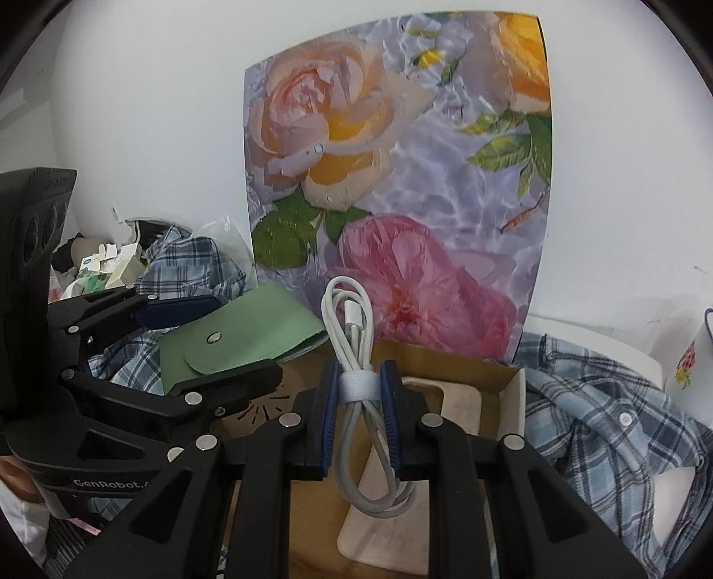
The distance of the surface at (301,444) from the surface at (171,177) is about 54.0 cm.
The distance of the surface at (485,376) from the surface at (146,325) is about 23.6 cm.
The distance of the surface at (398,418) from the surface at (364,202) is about 17.8 cm.
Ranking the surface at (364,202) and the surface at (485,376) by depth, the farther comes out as the surface at (364,202).
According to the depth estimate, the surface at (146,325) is 13.4 cm from the camera.
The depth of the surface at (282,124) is 22.2 cm.
